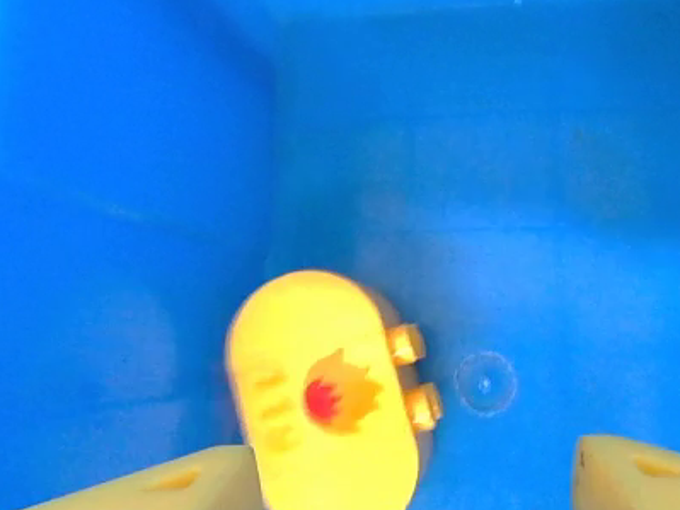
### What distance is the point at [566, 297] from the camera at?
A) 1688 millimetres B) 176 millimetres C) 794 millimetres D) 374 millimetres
B

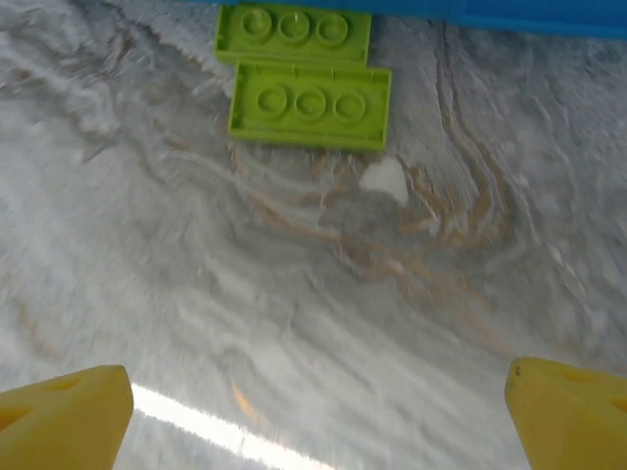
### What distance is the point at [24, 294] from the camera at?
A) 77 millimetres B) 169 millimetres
B

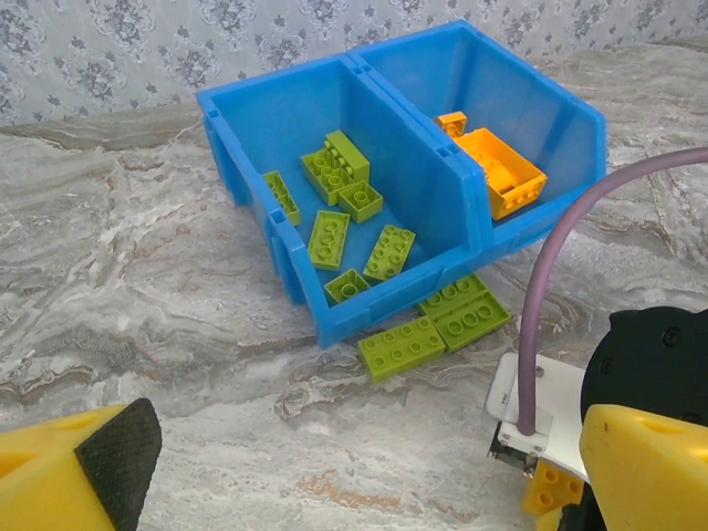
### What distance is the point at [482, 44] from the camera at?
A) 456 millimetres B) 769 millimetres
A

